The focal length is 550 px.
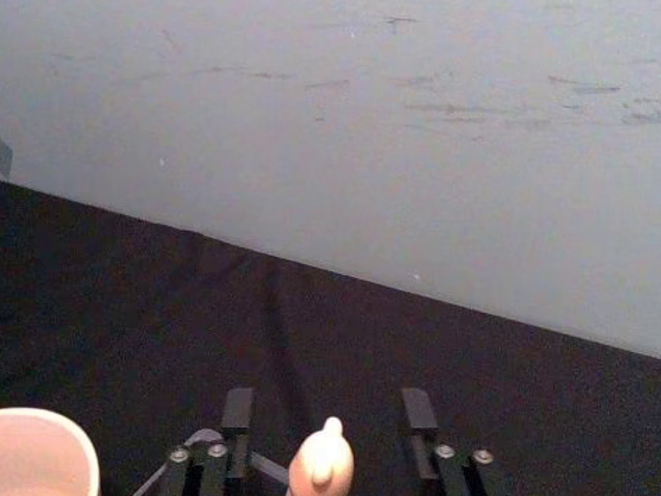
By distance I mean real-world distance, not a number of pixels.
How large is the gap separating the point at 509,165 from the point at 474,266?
8.9 cm

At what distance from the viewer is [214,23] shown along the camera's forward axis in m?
0.451

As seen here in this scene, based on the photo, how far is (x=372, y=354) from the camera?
409mm

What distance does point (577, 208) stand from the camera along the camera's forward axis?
1.220ft

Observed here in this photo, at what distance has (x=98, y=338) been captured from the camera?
44.7 centimetres

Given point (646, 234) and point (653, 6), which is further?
point (646, 234)

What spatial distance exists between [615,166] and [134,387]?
359mm

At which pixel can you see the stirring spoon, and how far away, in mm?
[319,471], 142 mm

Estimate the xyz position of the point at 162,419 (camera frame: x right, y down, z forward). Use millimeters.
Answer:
(-115, 118, 373)

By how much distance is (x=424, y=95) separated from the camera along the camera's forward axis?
38.9 centimetres

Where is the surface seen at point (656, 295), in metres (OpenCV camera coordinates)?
(0.215, 0.031, 0.373)

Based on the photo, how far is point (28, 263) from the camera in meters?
0.563

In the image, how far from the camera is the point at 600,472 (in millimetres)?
319

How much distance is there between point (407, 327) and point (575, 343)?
0.118 metres

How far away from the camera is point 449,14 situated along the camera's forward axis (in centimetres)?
35.4

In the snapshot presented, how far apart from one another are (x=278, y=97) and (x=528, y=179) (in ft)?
0.684

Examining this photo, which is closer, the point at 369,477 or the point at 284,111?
the point at 369,477

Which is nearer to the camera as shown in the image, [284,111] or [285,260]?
[284,111]
